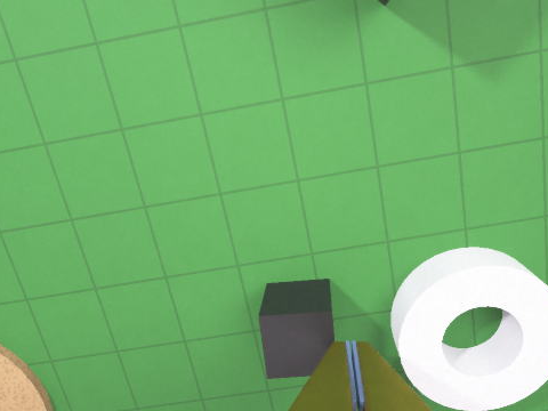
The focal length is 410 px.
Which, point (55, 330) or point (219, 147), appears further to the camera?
point (55, 330)

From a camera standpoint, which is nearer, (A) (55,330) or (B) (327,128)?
(B) (327,128)

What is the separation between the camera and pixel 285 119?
160 millimetres

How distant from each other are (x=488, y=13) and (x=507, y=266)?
9.3 centimetres

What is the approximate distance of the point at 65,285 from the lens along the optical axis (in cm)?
18.9

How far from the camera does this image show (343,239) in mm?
171

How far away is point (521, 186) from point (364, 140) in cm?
6.6

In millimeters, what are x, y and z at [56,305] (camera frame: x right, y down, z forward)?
(-97, 45, 193)

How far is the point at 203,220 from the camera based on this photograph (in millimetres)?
175

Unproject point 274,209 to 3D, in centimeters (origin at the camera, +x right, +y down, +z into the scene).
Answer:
(0.0, 0.2, 17.1)

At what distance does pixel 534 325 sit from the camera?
0.153m

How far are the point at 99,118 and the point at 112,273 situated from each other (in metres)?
0.066

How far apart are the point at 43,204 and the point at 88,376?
0.084 m

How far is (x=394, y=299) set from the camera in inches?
6.93

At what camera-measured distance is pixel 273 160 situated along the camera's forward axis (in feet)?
0.542

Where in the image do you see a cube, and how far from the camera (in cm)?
[296,327], 15.3 cm

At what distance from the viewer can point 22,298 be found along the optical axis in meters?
0.193

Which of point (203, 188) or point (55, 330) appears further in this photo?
point (55, 330)
